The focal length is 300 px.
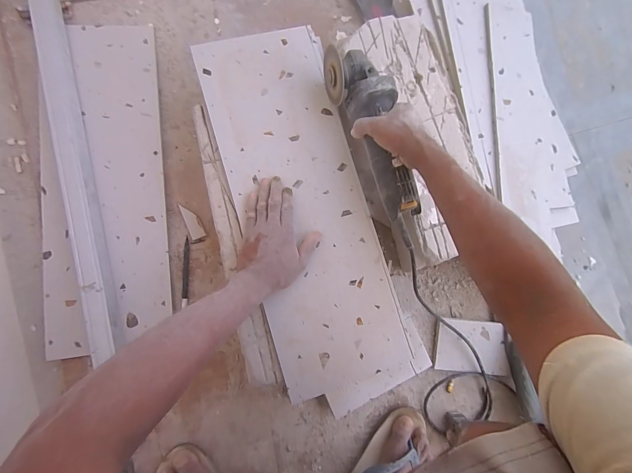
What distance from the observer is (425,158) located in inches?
15.35

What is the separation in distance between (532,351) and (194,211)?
1.752 ft

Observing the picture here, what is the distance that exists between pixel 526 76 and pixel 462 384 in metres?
0.64

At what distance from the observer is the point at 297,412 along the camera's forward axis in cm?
55.0

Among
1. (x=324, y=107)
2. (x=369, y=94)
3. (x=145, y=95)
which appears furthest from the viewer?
(x=145, y=95)

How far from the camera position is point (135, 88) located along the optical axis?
1.819ft

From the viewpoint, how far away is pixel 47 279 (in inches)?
19.79

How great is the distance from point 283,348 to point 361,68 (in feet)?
1.43

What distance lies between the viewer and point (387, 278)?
48.9 centimetres

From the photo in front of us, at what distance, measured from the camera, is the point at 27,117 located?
0.54 metres

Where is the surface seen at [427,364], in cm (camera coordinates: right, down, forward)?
(21.3, 24.6, 58.2)

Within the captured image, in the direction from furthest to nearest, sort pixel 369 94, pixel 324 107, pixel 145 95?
pixel 145 95, pixel 324 107, pixel 369 94

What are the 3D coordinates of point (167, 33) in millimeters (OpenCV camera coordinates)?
(-284, -388, 579)

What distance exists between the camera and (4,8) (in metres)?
0.52

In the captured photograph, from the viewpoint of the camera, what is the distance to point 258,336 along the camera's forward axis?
1.523ft

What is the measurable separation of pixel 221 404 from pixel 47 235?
415 millimetres

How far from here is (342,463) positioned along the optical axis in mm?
552

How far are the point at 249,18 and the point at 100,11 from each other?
27.0 centimetres

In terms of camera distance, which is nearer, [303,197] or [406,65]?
[303,197]

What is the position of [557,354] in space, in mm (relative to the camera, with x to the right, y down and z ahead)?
(195, 96, 245)

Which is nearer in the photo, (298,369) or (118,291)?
(298,369)
